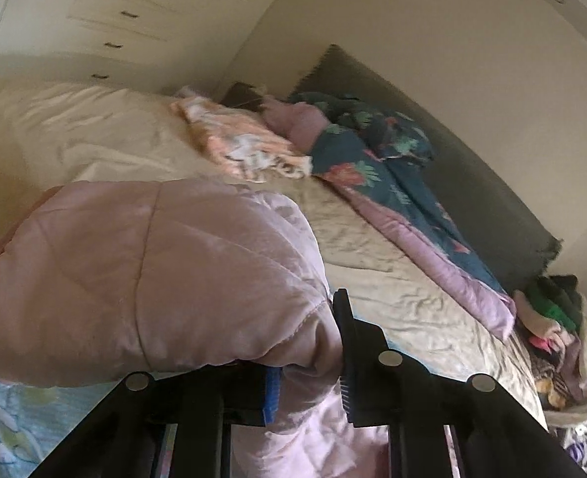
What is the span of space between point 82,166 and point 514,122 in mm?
2375

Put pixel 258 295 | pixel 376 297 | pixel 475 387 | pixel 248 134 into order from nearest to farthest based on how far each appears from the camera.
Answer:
pixel 475 387 < pixel 258 295 < pixel 376 297 < pixel 248 134

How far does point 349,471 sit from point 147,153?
2.223 ft

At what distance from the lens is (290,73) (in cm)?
209.2

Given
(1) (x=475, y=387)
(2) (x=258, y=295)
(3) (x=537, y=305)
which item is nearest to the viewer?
(1) (x=475, y=387)

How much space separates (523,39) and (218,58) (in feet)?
7.956

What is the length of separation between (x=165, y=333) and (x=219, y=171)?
2.352 ft

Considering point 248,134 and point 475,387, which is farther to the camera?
point 248,134

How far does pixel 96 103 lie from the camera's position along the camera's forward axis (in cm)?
60.3

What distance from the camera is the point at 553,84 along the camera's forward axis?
141.9 centimetres

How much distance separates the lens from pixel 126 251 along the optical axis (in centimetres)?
9.7

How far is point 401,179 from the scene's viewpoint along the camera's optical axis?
4.397ft

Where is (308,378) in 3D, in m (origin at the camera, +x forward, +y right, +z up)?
(0.088, 0.004, -0.044)

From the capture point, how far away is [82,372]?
0.249ft

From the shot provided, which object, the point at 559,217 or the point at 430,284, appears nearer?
the point at 430,284

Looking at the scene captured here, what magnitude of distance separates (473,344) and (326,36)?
86.13 inches

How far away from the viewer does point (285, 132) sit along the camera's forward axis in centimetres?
136.9

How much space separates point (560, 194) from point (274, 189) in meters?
2.165

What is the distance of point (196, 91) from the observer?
2.213 meters

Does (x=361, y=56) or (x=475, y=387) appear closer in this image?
(x=475, y=387)

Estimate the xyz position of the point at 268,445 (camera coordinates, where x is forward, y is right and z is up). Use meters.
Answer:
(0.127, -0.014, -0.102)

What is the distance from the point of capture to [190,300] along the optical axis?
8.3 centimetres

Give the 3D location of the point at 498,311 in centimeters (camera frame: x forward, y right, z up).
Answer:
(110.4, 89.8, -33.3)
